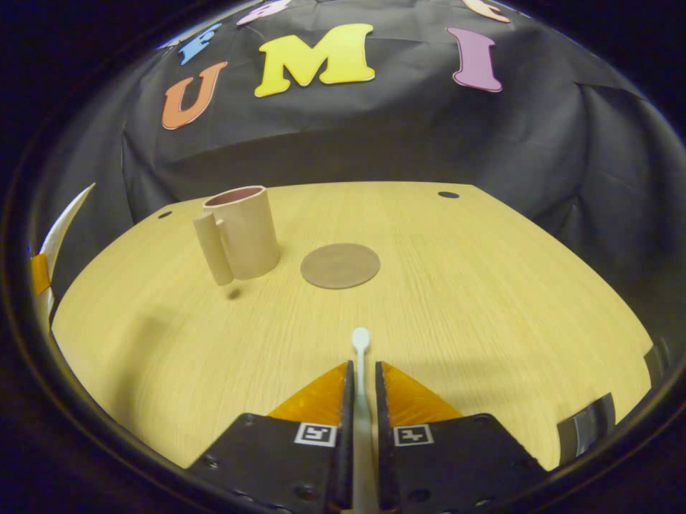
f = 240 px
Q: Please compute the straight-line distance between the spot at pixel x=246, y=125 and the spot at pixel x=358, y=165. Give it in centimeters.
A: ~40.0 centimeters
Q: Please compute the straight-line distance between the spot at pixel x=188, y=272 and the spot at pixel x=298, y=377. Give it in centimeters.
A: ~24.2 centimeters
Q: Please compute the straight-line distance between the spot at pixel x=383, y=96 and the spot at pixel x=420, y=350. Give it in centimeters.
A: ~66.6 centimeters
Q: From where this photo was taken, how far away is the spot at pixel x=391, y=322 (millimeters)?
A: ~181 millimeters
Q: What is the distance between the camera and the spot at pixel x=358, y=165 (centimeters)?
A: ~61.9 centimeters
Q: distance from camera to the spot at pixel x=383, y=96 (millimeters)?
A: ~474 millimeters
